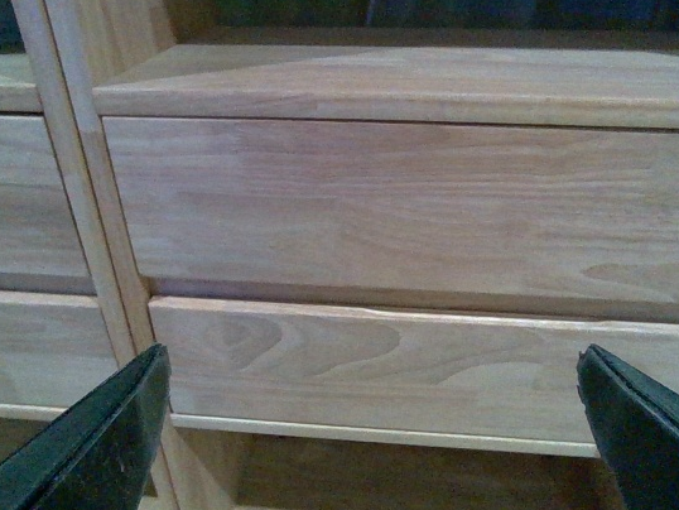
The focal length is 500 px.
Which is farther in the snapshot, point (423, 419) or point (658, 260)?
point (423, 419)

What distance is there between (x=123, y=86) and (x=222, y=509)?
2.003 ft

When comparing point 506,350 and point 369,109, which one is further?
point 506,350

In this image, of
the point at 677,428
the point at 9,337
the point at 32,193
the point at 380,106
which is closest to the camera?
the point at 677,428

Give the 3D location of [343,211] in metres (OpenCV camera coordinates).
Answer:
(0.003, -0.032, 0.367)

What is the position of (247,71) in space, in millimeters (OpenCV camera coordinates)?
(-70, -141, 382)

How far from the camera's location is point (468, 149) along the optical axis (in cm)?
33.4

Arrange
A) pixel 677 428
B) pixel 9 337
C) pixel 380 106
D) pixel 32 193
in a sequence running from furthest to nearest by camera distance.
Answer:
pixel 9 337 → pixel 32 193 → pixel 380 106 → pixel 677 428

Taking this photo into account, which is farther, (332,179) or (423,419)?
(423,419)

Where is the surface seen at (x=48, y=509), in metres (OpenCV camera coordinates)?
(-0.038, 0.033, 0.064)

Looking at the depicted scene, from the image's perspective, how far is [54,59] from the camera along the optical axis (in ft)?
1.053

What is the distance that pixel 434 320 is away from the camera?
0.420 metres

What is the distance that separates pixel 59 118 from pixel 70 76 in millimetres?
33

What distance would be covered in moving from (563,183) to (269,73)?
22.4 centimetres

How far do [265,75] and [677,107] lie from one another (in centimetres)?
27.4

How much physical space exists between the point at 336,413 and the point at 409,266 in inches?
7.26

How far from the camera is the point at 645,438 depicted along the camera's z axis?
8.3 centimetres

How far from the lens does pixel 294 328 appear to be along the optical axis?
0.436 m

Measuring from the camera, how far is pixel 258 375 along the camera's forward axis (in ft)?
1.548

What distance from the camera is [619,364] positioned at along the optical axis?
0.092m

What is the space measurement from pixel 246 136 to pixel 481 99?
15.6 centimetres

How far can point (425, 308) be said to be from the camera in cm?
42.5

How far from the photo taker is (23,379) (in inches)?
19.96
